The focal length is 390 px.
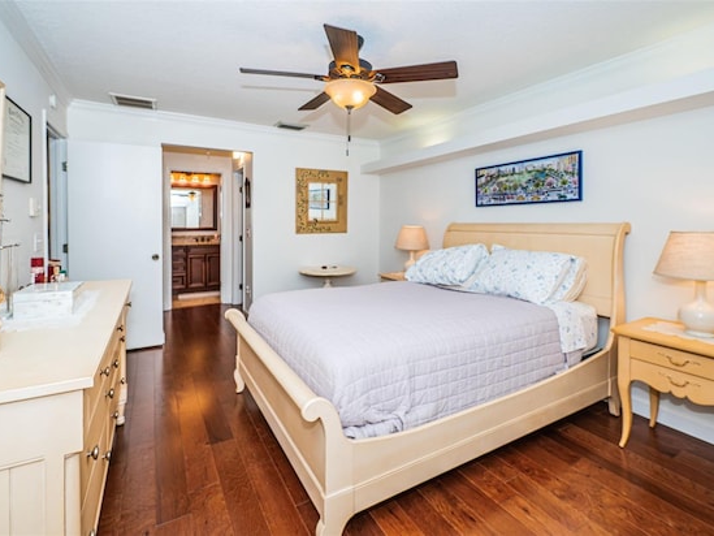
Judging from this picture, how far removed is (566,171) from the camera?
9.97ft

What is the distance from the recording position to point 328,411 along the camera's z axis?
1.48m

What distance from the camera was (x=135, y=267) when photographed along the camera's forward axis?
12.8 ft

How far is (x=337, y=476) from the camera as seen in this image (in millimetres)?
1536

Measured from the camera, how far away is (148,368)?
3.44 meters

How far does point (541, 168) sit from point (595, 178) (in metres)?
0.45

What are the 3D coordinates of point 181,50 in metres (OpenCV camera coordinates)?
(-1.19, -1.47, 2.63)

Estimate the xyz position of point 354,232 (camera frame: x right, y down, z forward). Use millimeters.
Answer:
(-35, -500, 5419)

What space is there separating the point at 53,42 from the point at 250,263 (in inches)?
114

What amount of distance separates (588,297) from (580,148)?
3.72 feet

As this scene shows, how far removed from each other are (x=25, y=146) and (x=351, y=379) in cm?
250

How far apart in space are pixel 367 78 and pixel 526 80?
5.21ft

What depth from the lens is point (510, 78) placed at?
120 inches

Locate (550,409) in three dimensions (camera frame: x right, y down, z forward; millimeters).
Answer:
(1143, 832, 2273)

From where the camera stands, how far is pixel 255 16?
2.20 meters

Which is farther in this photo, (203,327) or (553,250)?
(203,327)

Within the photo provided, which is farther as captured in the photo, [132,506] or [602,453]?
[602,453]

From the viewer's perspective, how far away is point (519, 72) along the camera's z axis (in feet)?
9.55

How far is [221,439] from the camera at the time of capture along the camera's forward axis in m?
2.34

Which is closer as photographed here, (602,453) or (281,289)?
(602,453)

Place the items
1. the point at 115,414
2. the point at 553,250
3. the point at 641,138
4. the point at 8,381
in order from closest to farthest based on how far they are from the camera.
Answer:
the point at 8,381
the point at 115,414
the point at 641,138
the point at 553,250

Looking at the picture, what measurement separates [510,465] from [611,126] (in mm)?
2387

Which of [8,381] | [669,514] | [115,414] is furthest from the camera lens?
[115,414]
